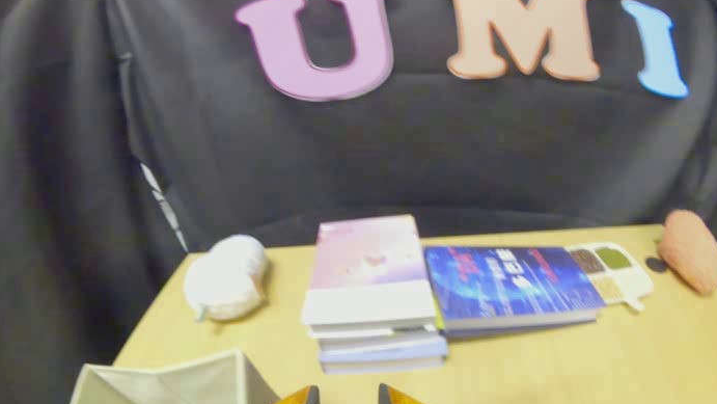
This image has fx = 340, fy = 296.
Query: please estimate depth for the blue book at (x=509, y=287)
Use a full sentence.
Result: The blue book at (x=509, y=287) appears at a camera distance of 45.6 centimetres.
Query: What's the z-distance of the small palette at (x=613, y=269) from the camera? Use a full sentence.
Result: From the lens, the small palette at (x=613, y=269) is about 51.2 centimetres away.
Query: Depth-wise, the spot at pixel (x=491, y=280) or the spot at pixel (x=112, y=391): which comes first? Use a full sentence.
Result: Out of the spot at pixel (x=491, y=280) and the spot at pixel (x=112, y=391), closest to the camera is the spot at pixel (x=112, y=391).
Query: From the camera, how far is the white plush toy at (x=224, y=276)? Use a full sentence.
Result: The distance from the camera to the white plush toy at (x=224, y=276) is 51.2 centimetres.
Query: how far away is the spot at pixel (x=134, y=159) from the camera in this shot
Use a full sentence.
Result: The z-distance from the camera to the spot at pixel (x=134, y=159) is 73.9 centimetres.
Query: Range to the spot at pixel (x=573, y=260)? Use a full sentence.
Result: From where the picture was taken, the spot at pixel (x=573, y=260) is about 52.2 centimetres away.
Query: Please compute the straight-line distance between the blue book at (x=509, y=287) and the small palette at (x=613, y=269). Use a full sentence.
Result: The estimated distance from the small palette at (x=613, y=269) to the blue book at (x=509, y=287) is 27.5 centimetres.
